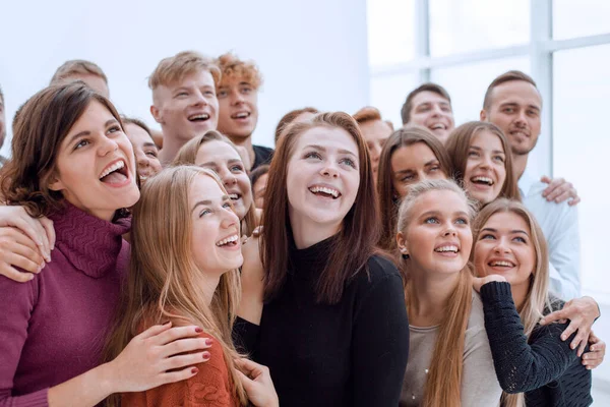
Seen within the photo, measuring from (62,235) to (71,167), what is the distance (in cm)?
16

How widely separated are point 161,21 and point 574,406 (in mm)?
3473

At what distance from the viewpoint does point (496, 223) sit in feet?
7.83

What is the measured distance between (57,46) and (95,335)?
9.41 feet

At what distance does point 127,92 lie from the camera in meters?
4.27

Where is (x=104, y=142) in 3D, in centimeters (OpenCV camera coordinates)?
(-48, -14, 158)

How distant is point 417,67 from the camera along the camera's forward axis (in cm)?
648

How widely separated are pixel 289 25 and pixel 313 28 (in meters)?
0.25

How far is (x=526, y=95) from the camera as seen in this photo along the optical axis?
3.43 metres

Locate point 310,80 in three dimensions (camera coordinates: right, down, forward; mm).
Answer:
(46, -999, 5414)

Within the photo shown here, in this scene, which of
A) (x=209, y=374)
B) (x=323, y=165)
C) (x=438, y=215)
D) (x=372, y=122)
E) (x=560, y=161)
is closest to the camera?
(x=209, y=374)

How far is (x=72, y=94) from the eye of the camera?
61.3 inches

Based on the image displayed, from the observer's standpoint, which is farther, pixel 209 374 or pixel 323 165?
pixel 323 165

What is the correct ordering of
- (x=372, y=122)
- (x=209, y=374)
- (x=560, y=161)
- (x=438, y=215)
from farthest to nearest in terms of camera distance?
(x=560, y=161) > (x=372, y=122) > (x=438, y=215) > (x=209, y=374)

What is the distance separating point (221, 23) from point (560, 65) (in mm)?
2666

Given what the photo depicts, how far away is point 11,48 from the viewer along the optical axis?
3736mm

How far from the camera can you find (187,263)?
1.67 metres

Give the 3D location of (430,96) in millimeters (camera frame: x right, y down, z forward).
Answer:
(748, -639, 3955)

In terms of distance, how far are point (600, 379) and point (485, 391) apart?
9.64 feet

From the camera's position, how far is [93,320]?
1545 mm

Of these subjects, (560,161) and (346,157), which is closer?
(346,157)

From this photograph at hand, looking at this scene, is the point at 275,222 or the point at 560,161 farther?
the point at 560,161

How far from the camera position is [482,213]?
2.45 m
